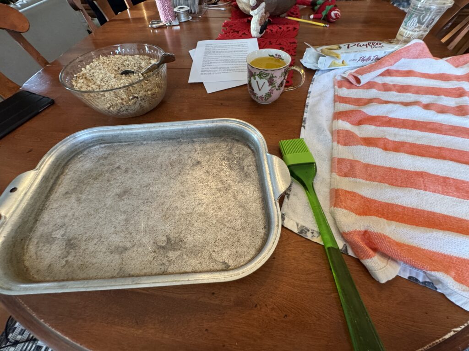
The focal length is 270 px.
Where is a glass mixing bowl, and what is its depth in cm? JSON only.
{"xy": [124, 94], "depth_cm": 57.7}
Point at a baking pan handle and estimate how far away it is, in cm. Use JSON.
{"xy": [278, 175], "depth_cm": 47.3}
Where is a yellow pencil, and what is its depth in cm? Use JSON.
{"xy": [308, 21], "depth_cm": 94.9}
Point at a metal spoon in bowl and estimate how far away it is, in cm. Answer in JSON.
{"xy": [153, 65], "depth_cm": 61.9}
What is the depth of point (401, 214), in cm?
43.5
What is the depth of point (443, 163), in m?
0.487
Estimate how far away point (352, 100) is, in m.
0.629
